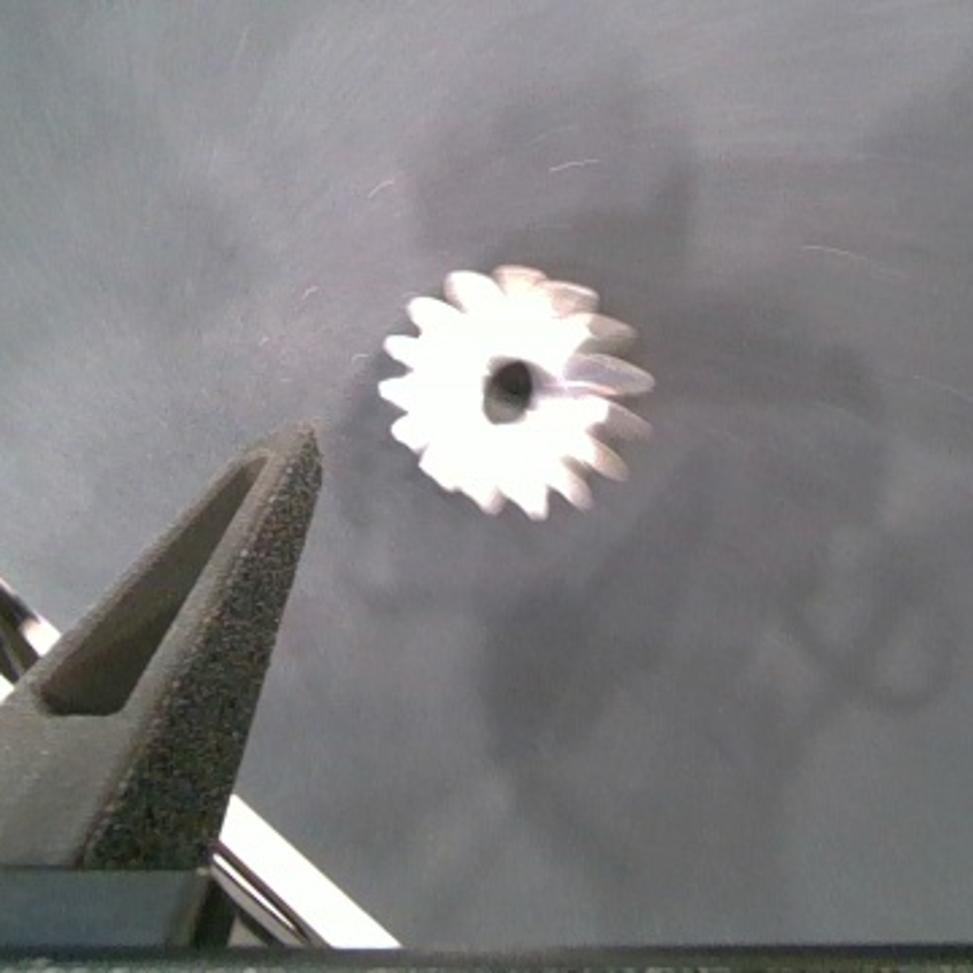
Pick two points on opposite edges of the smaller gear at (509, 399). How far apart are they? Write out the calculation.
Physical span ≈ 4.8 cm
Edges: (463, 493), (567, 285)
Span in pixels = √((567 − 463)² + (493 − 285)²) = 233 px
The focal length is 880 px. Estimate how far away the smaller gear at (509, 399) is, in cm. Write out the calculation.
Depth = focal length × physical span ÷ span in pixels = 880 × 4.8 ÷ 233 = 18.1 cm
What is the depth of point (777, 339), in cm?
20.4
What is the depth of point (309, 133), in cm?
19.2
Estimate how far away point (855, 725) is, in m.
0.238
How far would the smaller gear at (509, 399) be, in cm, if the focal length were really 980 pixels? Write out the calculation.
Depth = focal length × physical span ÷ span in pixels = 980 × 4.8 ÷ 233 = 20.2 cm
